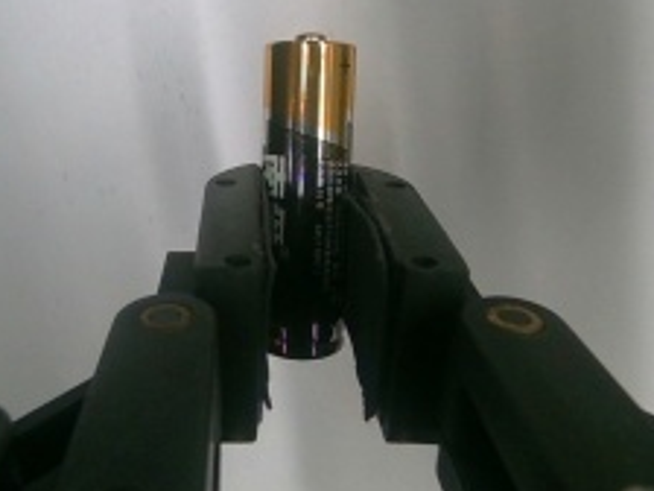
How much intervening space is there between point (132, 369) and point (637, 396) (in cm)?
16.3

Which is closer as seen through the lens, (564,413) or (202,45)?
(564,413)

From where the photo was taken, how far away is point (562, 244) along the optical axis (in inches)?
6.68

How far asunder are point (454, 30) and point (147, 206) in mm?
84

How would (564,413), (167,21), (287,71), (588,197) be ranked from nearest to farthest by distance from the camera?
(564,413), (287,71), (167,21), (588,197)

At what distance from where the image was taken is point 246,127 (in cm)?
14.9

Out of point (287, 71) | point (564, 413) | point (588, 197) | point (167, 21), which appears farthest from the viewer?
point (588, 197)

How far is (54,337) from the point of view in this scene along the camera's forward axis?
157mm

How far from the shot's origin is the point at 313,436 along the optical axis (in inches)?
6.90

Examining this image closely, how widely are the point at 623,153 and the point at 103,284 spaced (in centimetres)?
13.3

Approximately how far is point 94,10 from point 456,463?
0.389 feet

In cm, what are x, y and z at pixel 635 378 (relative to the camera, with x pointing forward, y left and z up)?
(18.4, -8.2, -3.5)

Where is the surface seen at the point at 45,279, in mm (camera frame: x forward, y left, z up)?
(152, 70, -8)

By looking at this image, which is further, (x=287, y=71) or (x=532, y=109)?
(x=532, y=109)

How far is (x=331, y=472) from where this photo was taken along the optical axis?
0.179 m

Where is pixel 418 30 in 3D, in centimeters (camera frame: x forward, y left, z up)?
(14.9, -2.1, 5.0)

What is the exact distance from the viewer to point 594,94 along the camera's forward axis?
16.0 cm

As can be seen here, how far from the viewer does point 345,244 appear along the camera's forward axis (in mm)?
104

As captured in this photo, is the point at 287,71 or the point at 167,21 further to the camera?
the point at 167,21

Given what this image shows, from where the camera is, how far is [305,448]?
0.577 feet

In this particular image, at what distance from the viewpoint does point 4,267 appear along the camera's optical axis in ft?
0.490
